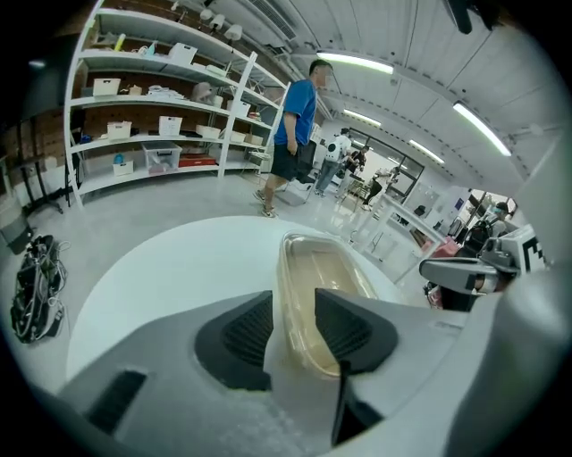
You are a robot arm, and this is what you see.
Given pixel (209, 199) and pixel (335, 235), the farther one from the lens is pixel (335, 235).
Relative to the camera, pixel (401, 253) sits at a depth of 6.7 feet.
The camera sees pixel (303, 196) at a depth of 8.0 feet.
